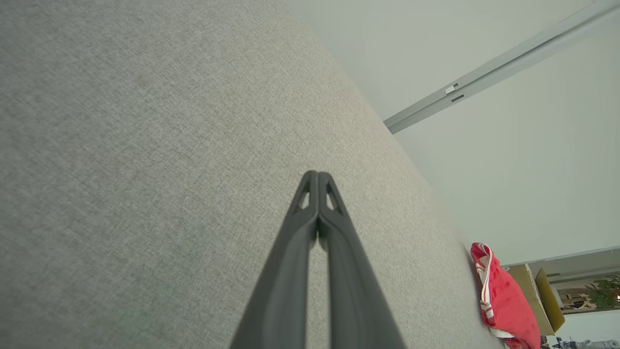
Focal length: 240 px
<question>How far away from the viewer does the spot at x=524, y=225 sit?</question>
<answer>approximately 89.3cm</answer>
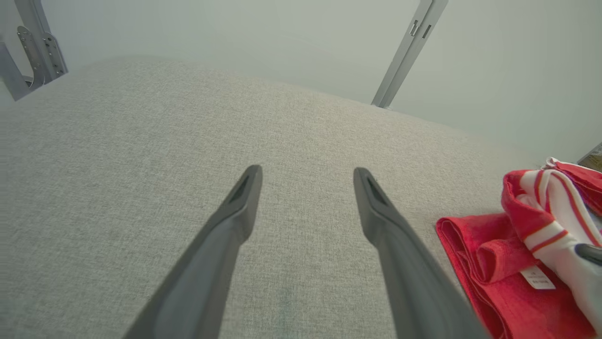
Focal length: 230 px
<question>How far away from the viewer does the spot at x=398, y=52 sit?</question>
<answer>approximately 65.8cm</answer>
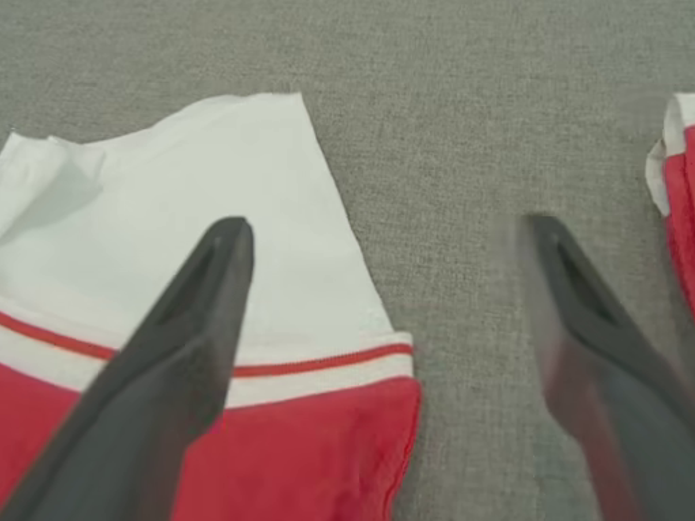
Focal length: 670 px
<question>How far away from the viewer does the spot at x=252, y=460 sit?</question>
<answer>approximately 18.6cm</answer>
